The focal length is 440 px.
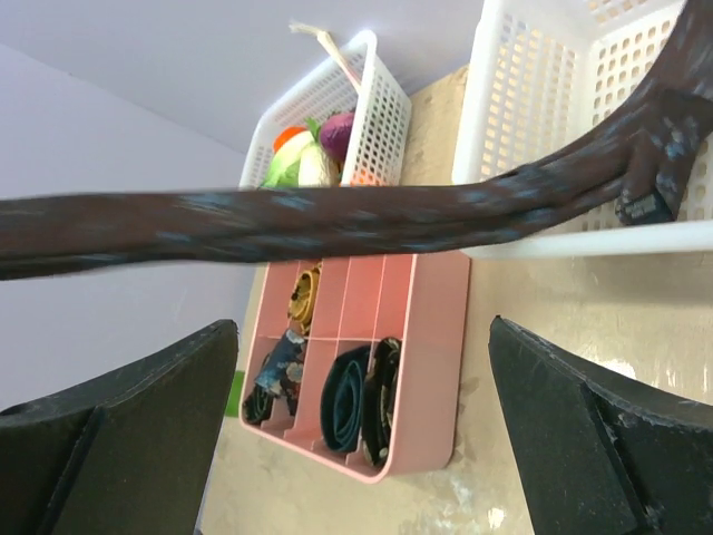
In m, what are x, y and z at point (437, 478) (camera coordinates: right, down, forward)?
(0.066, 0.187, 0.400)

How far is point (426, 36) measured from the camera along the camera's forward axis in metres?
0.502

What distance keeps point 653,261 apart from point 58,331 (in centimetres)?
81.7

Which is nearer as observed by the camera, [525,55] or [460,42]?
[525,55]

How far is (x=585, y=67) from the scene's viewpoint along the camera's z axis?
1.219 feet

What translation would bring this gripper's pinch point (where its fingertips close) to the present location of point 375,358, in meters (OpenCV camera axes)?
(0.011, 0.058, 0.250)

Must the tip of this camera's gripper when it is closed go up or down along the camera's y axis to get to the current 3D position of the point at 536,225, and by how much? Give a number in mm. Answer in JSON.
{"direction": "up", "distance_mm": 49}

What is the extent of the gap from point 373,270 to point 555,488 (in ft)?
1.288

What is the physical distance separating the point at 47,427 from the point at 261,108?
75.7 cm

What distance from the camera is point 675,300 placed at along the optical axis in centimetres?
28.6

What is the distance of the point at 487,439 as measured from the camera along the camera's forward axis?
0.370m

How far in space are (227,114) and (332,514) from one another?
663mm

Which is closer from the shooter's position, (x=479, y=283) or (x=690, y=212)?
(x=690, y=212)

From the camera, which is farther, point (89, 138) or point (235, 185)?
point (235, 185)

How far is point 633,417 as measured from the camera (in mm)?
71

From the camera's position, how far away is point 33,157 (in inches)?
27.63

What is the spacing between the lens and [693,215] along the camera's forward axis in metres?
0.286

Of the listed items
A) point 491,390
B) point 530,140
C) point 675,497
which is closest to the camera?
point 675,497

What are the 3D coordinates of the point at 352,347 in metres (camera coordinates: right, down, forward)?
(-0.013, 0.075, 0.455)

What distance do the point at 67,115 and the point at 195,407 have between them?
829 mm

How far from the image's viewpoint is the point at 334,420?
1.416ft

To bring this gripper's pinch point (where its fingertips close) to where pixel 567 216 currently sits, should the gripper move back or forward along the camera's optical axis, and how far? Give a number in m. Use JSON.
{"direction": "forward", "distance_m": 0.139}

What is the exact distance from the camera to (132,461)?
8.2cm

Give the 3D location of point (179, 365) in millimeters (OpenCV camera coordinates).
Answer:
(-43, 21, 101)

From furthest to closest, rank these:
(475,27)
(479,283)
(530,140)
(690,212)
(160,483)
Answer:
(475,27) > (479,283) > (530,140) > (690,212) > (160,483)

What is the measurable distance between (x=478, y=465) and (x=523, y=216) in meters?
0.220

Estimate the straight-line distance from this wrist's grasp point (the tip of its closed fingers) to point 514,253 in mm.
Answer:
158
